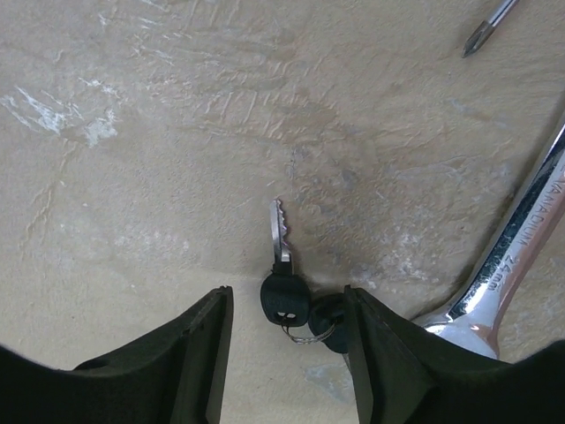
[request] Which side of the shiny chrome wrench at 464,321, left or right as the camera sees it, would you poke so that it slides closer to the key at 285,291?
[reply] right
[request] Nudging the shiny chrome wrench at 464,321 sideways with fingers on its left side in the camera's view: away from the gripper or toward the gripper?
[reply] away from the gripper
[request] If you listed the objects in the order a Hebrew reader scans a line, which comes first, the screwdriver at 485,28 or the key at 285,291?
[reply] the screwdriver
